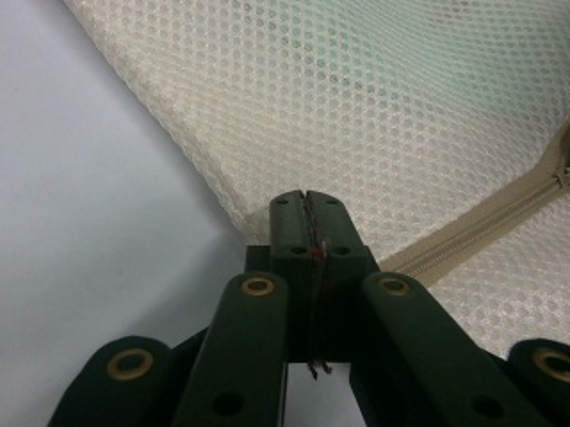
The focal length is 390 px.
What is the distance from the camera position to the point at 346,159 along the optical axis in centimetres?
12.9

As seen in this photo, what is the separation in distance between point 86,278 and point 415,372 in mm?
89

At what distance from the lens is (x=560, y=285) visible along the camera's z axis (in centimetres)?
11.5

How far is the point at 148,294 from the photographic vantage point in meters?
0.105

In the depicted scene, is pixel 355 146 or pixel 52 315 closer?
pixel 52 315

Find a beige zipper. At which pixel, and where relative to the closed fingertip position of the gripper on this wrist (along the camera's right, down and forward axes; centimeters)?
(478, 221), offset (5.4, -0.4, 0.8)

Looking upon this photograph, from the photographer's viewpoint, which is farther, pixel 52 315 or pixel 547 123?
pixel 547 123

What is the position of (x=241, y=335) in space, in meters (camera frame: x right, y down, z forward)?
(-0.006, 0.018, 0.057)

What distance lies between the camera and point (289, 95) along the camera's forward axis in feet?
0.453

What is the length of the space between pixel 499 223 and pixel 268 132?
0.080 metres

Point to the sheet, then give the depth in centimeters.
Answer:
(24, 221), 10.7 centimeters

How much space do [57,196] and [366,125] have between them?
10.3cm

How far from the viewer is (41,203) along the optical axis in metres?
0.110

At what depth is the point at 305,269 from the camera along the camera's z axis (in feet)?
0.249

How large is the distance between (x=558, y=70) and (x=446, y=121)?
0.188 ft

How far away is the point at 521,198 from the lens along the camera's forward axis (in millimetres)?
131

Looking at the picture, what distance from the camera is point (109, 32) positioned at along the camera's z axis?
13.1cm

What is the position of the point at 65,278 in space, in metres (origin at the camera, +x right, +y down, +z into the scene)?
(-0.061, 0.018, 0.103)
